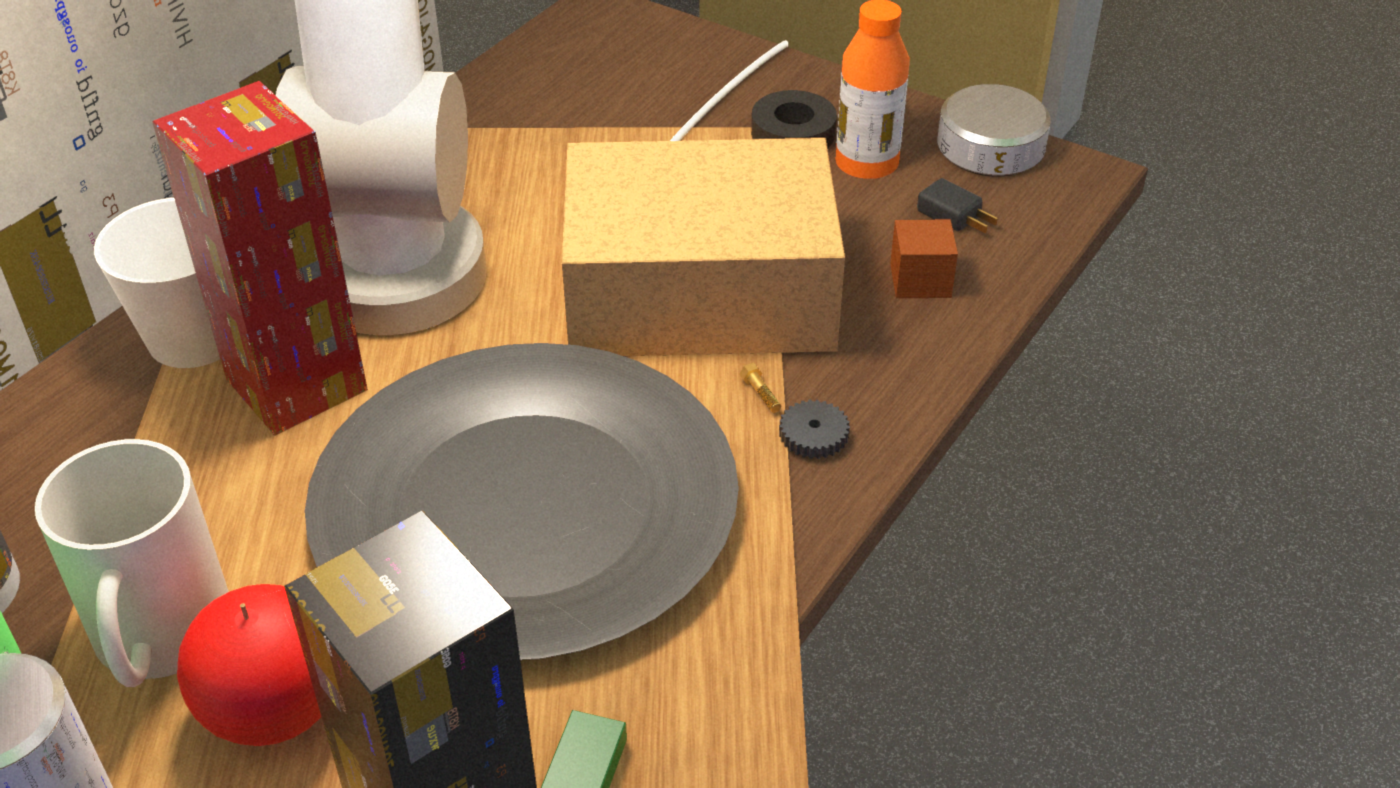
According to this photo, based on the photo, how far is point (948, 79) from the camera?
232.4 centimetres

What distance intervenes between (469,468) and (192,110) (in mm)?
268

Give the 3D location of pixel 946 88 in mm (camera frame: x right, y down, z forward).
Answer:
(371, -460, 2336)

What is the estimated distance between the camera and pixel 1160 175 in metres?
2.312

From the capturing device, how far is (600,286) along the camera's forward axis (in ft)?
3.307

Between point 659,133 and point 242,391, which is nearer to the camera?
point 242,391

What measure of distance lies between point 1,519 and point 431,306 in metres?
0.300

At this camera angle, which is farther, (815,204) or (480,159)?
(480,159)

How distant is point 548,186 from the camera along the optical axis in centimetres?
119.3

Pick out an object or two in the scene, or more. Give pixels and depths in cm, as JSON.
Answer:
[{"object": "can", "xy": [993, 130], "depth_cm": 119.1}]

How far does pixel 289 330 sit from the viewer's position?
3.132 feet

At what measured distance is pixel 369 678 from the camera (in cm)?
61.7

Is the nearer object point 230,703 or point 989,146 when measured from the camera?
point 230,703

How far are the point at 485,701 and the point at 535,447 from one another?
331mm

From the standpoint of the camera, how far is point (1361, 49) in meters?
2.571

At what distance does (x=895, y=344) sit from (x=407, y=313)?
0.333 m

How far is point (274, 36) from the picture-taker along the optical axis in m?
1.412

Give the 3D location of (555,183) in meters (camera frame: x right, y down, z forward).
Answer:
(-0.111, -0.162, 1.196)
